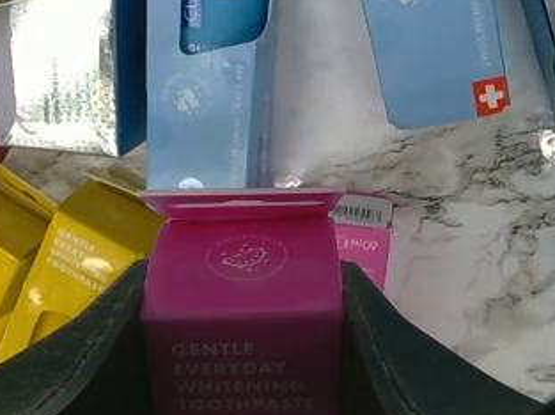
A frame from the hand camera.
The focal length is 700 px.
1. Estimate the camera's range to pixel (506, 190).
24.6 cm
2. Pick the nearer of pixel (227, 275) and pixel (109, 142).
pixel (227, 275)
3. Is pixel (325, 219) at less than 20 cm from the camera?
yes
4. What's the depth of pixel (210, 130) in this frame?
22.7 cm
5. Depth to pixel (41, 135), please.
23.2 cm
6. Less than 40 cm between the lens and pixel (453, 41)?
yes
